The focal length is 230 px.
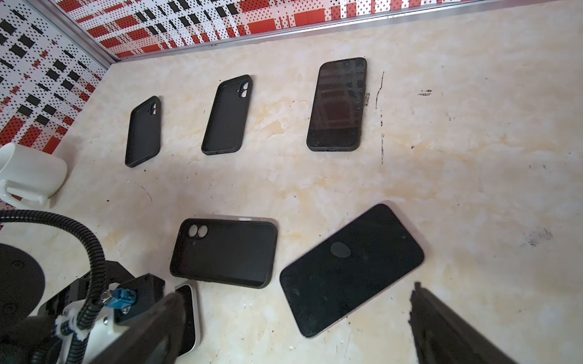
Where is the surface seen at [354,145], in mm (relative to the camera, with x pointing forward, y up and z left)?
(299, 44, -83)

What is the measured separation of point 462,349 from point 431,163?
237 millimetres

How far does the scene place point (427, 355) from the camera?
0.083 metres

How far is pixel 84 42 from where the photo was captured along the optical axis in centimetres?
65.5

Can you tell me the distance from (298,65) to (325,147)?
0.590ft

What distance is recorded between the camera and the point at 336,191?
0.958ft

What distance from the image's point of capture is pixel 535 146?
236 mm

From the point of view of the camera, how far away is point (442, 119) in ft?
0.915

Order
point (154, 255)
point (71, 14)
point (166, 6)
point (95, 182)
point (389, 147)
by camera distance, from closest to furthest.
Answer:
point (389, 147) < point (154, 255) < point (95, 182) < point (166, 6) < point (71, 14)

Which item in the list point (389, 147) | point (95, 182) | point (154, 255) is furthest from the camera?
point (95, 182)

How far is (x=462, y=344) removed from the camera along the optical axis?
6.7 centimetres

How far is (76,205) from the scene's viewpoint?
46.7 centimetres

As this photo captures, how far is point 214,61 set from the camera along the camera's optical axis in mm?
504

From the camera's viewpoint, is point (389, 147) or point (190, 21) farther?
point (190, 21)

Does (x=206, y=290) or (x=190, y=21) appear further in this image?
(x=190, y=21)

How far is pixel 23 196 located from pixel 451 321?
708 millimetres

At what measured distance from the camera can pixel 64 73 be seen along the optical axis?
64.1 cm

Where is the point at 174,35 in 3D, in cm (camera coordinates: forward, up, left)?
(60.5, 35.7, 30.3)

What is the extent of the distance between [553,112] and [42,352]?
0.522 metres

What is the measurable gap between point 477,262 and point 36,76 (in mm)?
955

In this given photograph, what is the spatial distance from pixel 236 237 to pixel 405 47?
0.358 metres

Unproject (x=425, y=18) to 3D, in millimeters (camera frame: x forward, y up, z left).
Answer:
(353, 240, -211)

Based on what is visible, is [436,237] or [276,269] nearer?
[436,237]
